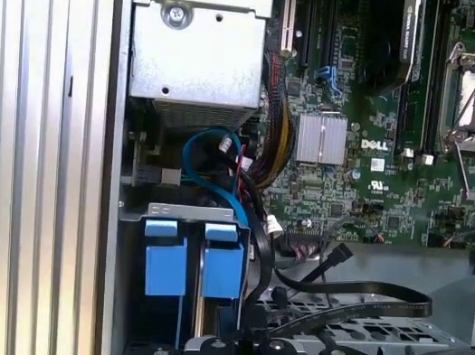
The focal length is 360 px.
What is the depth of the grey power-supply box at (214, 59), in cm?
17.0
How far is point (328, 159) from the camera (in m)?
0.316
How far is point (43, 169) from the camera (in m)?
0.327
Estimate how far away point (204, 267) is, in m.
0.185
